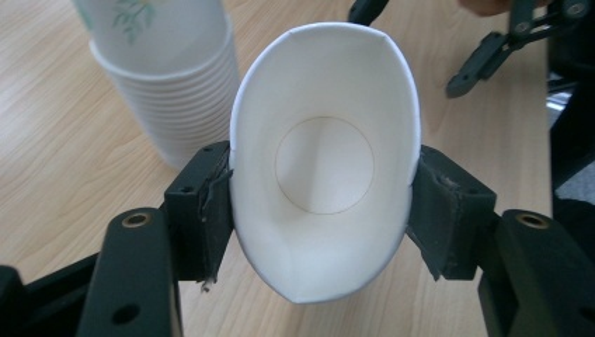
Taking the paper cup seen at (324,115) as the reference point, is the top cup seen at (157,37) to the right or to the left in the picture?

left

is the paper cup seen at (324,115) less than 100 mm across

yes

Assuming the top cup seen at (157,37) stays put, should the paper cup seen at (324,115) be carried down or up in the picture to reach it?

up

